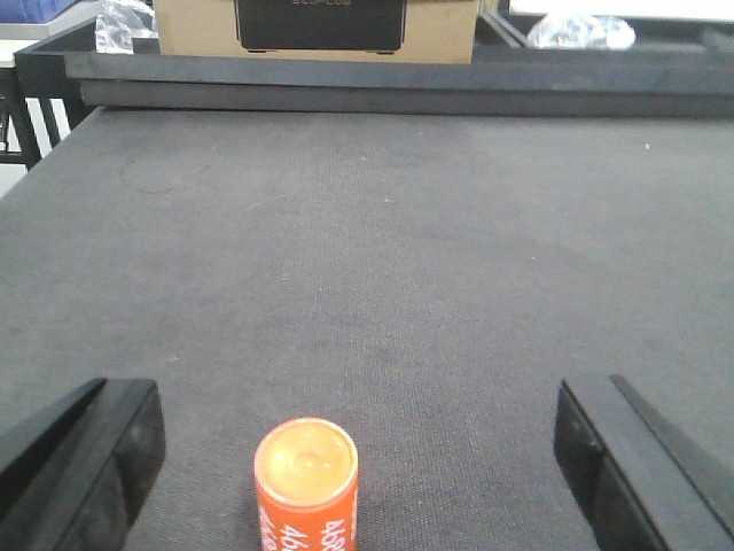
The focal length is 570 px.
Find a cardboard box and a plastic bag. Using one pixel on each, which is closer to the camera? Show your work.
Cardboard box: pixel (398, 31), depth: about 82.0 cm
Plastic bag: pixel (579, 31), depth: about 152.0 cm
Comparison: 82.0 < 152.0
Closer: cardboard box
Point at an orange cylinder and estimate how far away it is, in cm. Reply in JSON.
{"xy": [306, 456], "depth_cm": 26.5}
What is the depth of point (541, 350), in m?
0.43
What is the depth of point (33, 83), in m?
1.17
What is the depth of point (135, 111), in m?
0.83
